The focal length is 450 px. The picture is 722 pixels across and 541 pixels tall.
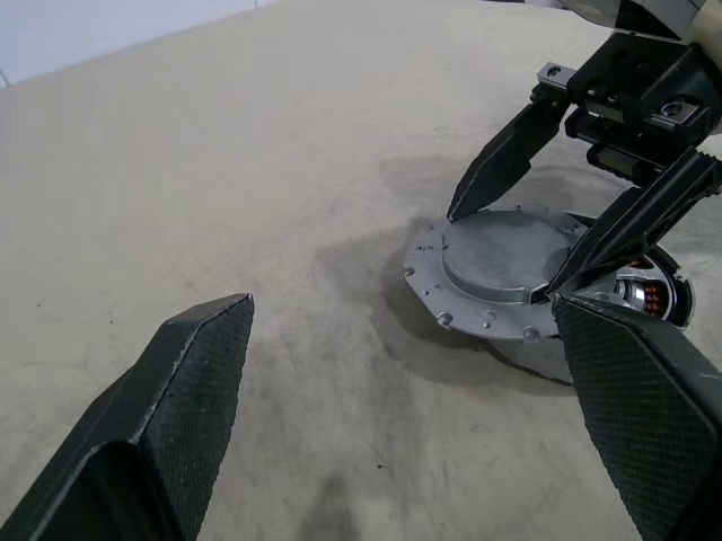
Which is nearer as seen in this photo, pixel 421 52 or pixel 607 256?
pixel 607 256

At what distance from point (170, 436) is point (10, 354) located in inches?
8.46

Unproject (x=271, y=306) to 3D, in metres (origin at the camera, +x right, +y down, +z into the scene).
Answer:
(-0.047, 0.017, 0.228)

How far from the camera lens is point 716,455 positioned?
5.6 centimetres

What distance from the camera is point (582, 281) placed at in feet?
0.587

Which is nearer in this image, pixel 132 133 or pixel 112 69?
pixel 132 133

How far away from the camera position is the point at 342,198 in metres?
0.291

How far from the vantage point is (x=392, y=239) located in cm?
25.8

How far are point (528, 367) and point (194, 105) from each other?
387 mm

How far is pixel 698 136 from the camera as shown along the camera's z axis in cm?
16.6

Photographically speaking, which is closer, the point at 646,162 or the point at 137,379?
the point at 137,379

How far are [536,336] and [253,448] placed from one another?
0.122 m

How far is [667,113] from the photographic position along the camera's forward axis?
166 millimetres

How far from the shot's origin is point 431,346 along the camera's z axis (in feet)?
0.671

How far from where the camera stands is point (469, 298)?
19.6 centimetres

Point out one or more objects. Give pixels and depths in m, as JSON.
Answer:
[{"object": "motor housing", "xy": [645, 295], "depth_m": 0.189}]

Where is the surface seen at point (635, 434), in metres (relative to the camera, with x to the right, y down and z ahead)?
(0.045, 0.027, 0.072)

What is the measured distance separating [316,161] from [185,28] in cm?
40.7
